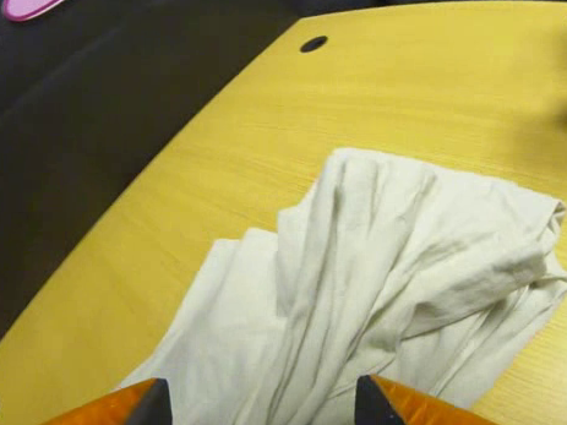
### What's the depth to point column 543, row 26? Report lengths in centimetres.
It's about 40.6 centimetres away.

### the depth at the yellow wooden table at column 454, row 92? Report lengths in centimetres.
Approximately 40.8 centimetres.

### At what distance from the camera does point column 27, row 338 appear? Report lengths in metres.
The camera is 0.499 metres from point column 27, row 338.

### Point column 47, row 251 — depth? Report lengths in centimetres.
About 55.6 centimetres.

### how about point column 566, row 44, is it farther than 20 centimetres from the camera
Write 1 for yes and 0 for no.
1

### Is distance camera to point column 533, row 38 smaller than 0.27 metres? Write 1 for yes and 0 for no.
0

